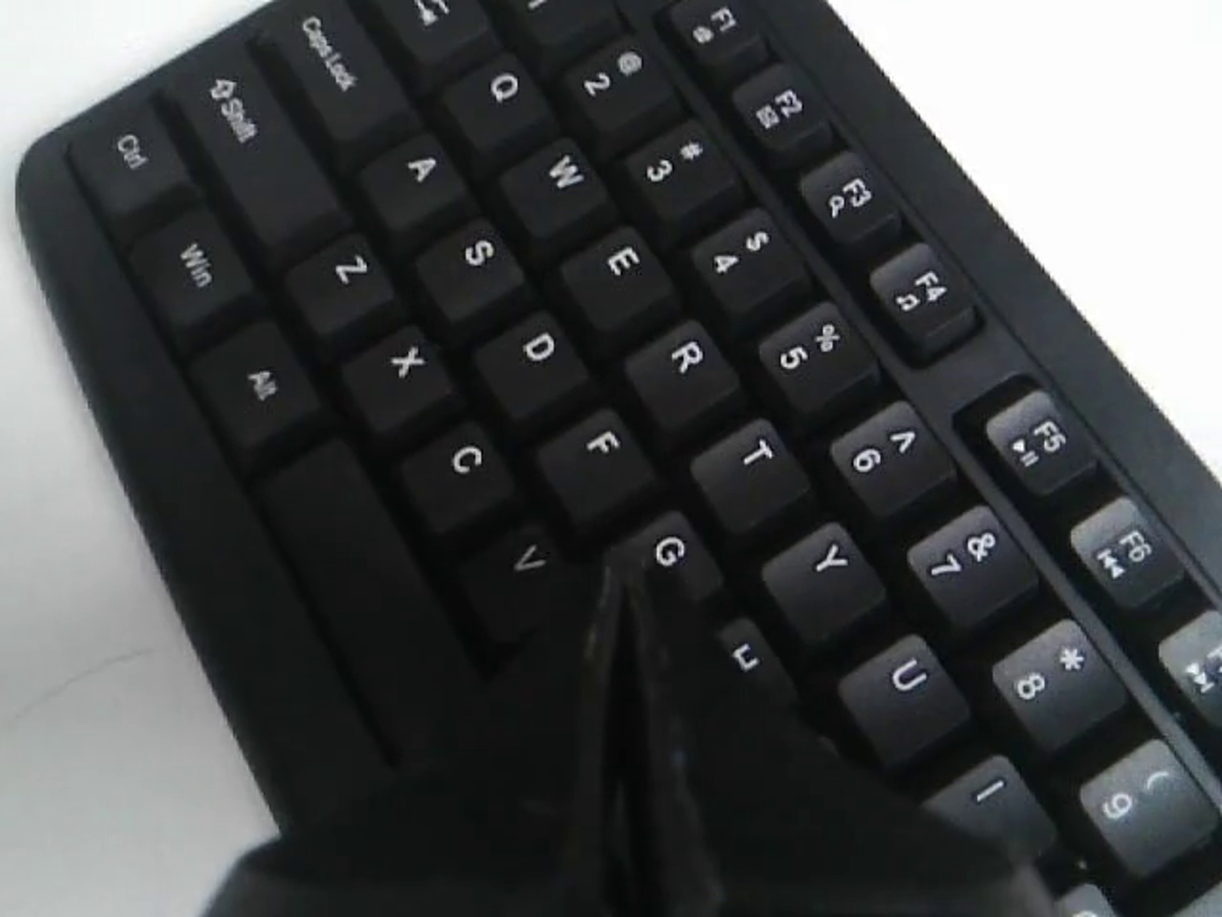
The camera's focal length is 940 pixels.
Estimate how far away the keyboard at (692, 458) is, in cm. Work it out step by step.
True size ≈ 16.9 cm
Edges: (115, 458), (1194, 458)
Size in the image = 1194 − 115 = 1079 px
Depth = focal length × true size / size in the image = 940 × 16.9 / 1079 = 14.7 cm
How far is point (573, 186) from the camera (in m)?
0.154
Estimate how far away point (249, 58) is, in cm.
16.4
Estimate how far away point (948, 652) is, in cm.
13.5
